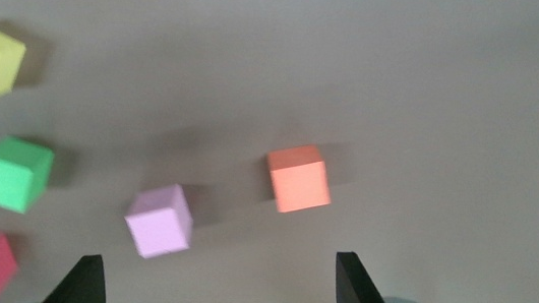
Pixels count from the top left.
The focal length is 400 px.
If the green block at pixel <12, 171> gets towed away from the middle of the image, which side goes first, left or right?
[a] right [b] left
[b]

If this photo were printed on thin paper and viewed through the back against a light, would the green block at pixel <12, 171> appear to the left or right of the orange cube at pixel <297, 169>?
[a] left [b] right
[b]

